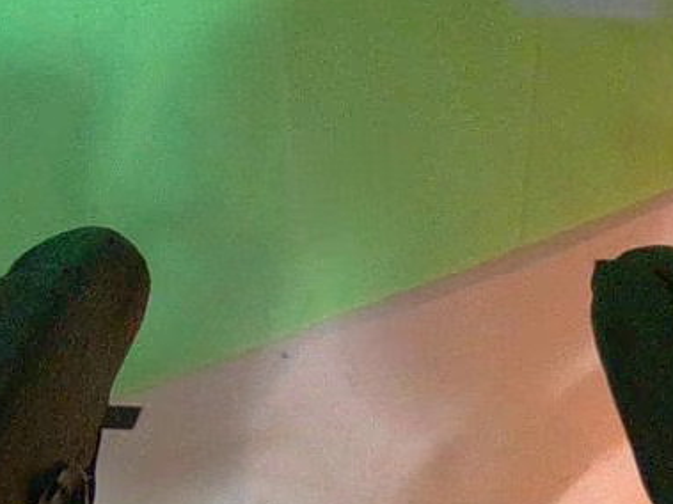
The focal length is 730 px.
<question>I want to know how far pixel [23, 444] is from the camera.
Options: 37 mm | 66 mm</question>
<answer>66 mm</answer>
<question>Please report the distance between the lens and pixel [437, 433].
Options: 996 mm | 503 mm</question>
<answer>503 mm</answer>
<question>Measure pixel [501, 456] to pixel [196, 348], straight line.
Options: 315 mm | 486 mm</question>
<answer>315 mm</answer>
<question>So how much further back is pixel [501, 456] than pixel [196, 348], then?
Options: 159 mm | 223 mm | 113 mm | 80 mm</question>
<answer>223 mm</answer>
<question>How far is pixel [567, 189] from me, looking through this camera?
Options: 592 mm | 261 mm | 173 mm | 393 mm</question>
<answer>393 mm</answer>
<question>What depth does the camera see pixel [157, 128] at?
Options: 264 mm | 396 mm</question>
<answer>264 mm</answer>
